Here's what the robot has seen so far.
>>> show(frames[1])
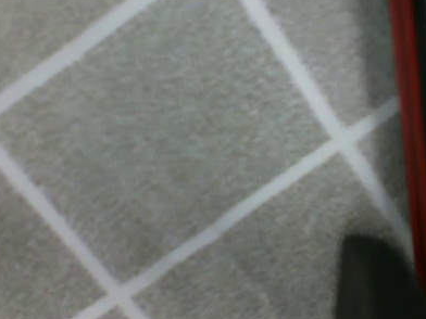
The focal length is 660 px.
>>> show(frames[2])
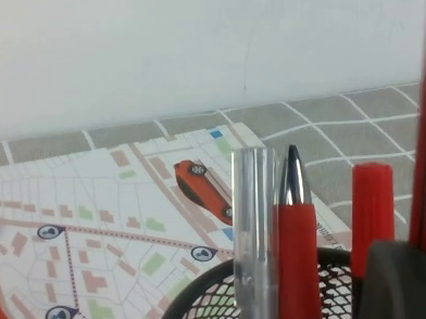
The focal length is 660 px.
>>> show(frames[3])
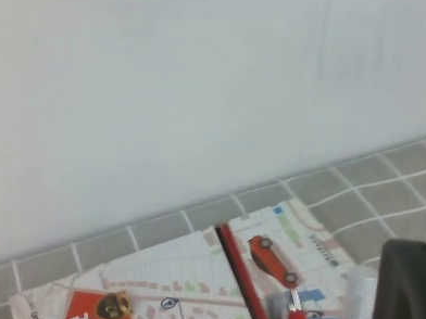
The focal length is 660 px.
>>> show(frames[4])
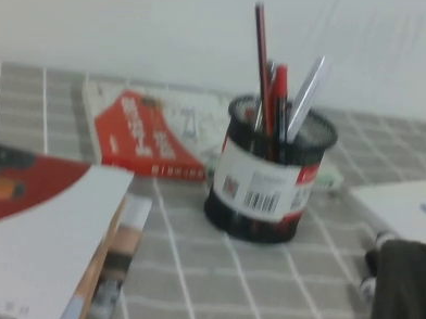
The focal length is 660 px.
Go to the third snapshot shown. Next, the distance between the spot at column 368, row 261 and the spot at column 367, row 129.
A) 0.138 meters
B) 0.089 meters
A)
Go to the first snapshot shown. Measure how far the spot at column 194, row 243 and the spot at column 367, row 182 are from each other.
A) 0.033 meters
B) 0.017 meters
A)
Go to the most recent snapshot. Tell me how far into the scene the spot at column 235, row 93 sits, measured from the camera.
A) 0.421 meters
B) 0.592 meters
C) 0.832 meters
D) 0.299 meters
C)
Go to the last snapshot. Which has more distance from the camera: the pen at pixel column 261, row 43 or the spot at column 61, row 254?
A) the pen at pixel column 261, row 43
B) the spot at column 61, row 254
A)
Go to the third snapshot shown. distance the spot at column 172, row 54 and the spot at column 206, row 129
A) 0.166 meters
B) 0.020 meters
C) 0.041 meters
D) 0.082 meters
D)
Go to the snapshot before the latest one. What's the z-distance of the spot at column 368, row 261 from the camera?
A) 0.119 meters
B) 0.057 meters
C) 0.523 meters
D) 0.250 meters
C)
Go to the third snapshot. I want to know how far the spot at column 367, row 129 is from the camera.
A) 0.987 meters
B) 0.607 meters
B)
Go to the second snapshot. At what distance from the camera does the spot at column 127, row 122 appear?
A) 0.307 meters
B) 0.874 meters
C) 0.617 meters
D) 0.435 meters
D)
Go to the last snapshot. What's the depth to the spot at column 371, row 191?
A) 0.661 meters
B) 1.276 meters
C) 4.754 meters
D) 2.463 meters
A)
